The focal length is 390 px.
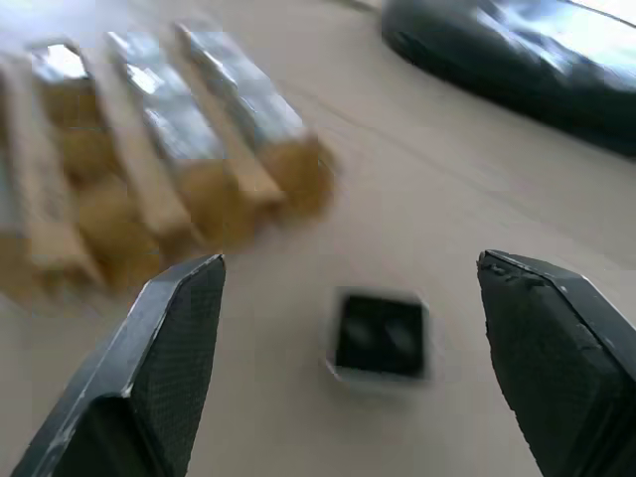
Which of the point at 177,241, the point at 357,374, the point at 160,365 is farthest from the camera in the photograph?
the point at 177,241

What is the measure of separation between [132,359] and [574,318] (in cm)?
7.1

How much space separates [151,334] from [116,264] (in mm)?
128

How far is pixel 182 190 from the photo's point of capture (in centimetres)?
18.4

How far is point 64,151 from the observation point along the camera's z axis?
20.6 centimetres

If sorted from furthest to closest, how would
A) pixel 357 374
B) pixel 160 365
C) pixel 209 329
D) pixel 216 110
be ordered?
pixel 216 110
pixel 357 374
pixel 209 329
pixel 160 365

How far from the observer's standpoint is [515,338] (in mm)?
81

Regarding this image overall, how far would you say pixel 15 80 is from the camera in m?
0.234

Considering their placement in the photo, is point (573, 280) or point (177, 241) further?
point (177, 241)

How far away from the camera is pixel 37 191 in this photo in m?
0.181

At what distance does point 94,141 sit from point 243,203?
0.096 metres

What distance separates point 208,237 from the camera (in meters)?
0.189

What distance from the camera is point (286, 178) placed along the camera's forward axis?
201mm

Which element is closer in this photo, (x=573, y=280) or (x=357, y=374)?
(x=573, y=280)

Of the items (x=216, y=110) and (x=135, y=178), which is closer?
(x=135, y=178)

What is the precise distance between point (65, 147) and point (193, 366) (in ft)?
0.608

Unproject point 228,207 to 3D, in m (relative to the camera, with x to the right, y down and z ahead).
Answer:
(-0.040, -0.014, 0.188)

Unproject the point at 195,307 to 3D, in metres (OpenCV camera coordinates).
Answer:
(-0.024, 0.014, 0.080)

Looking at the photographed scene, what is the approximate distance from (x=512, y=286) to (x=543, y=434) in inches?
1.11

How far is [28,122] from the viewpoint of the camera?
0.216 metres

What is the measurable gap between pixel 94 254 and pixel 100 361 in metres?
0.129

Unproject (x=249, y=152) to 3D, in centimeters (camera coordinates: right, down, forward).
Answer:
(-3.3, -4.5, 21.1)

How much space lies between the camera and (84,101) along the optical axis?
0.236 meters
